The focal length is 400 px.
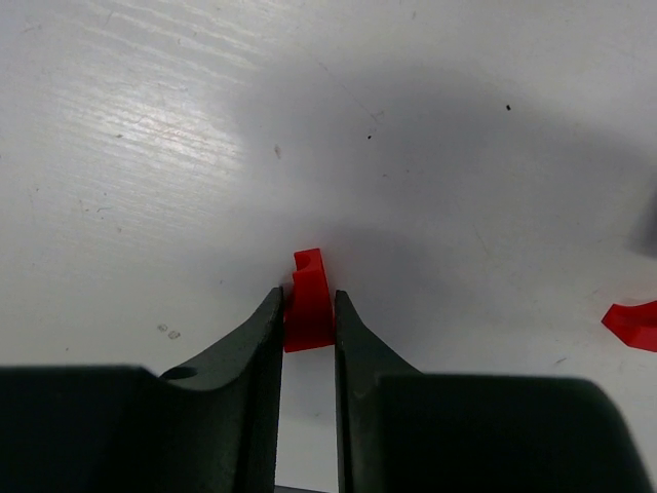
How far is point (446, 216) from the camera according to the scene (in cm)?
13.9

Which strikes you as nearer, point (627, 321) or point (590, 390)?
point (590, 390)

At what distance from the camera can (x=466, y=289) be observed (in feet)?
0.50

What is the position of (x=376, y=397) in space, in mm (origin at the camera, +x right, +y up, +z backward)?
(4, -13, -35)

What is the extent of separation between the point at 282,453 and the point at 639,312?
0.16 m

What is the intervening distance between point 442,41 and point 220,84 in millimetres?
66

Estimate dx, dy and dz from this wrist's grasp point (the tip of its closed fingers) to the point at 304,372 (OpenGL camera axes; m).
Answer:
(-0.004, -0.034, -0.018)

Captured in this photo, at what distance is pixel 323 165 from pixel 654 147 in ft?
0.36

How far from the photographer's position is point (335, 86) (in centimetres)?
11.9

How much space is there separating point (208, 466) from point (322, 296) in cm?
8.0

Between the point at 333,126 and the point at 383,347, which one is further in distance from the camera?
the point at 333,126

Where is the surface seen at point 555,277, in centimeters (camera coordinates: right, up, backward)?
(8.8, -1.1, -15.2)

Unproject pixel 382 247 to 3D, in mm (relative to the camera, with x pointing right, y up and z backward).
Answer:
(20, 1, -143)

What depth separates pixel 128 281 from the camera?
145 millimetres

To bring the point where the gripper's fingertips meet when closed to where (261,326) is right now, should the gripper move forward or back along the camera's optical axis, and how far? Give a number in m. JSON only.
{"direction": "back", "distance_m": 0.043}

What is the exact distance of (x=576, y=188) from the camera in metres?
0.14

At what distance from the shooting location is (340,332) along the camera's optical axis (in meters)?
0.10

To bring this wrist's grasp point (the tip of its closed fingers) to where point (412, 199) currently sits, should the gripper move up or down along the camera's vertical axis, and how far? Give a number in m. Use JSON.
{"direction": "up", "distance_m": 0.034}

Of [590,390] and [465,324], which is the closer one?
[590,390]

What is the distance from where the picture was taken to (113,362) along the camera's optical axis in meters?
0.16

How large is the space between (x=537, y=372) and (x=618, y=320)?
38 millimetres

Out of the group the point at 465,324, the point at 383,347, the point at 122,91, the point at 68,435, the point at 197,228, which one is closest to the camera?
the point at 68,435

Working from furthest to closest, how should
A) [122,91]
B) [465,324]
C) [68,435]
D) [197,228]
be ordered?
[465,324], [197,228], [122,91], [68,435]

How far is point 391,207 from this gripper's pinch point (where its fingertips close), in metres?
0.04

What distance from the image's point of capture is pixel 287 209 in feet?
0.44

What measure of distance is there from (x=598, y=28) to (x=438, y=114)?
0.165 feet

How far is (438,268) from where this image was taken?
0.15 meters
